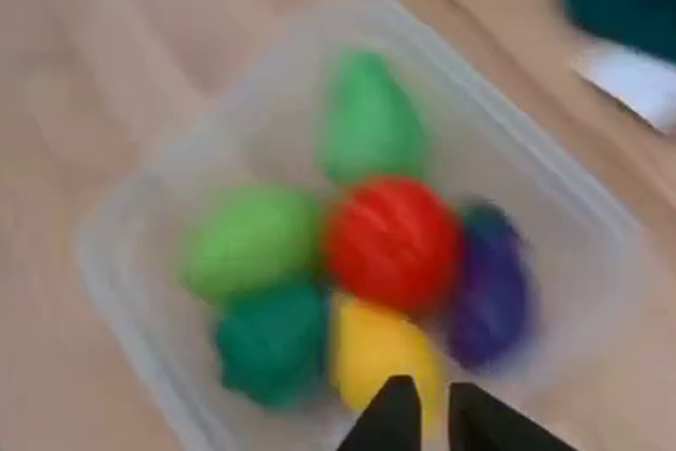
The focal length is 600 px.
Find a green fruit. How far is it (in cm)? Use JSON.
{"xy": [373, 133], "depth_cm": 25.2}
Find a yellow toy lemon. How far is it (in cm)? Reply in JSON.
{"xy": [380, 347], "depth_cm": 23.7}
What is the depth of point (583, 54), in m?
0.293
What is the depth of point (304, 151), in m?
0.316
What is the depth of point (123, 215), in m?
0.332
